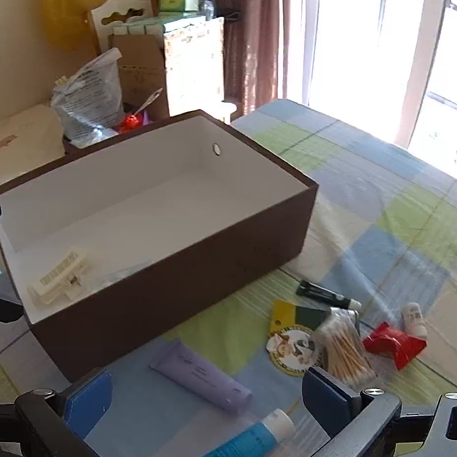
If a printer prints this photo starting from its bottom edge, which of the blue tube at pixel 244,445 or the red packet at pixel 395,341 gets printed first?
Answer: The blue tube.
In a coordinate system for this image where y increases upward, would the cream clip get a higher y value than the purple tube at pixel 202,381?
Answer: Yes.
Packing a shelf left to right in the order shown in the photo, does the purple tube at pixel 202,381 go in before or after the red packet at pixel 395,341?
Answer: Before.
One statement says the cream clip is right of the image centre; another says it is left. Which should be rejected, the second or the first?
Answer: The first.
With x increasing rightward, is the step dx from the cream clip to the image centre positive?
Answer: Yes.
A horizontal line sweeps up the photo from the bottom edge. Which of the cream clip or the purple tube at pixel 202,381 does it touch first?
Answer: The purple tube.
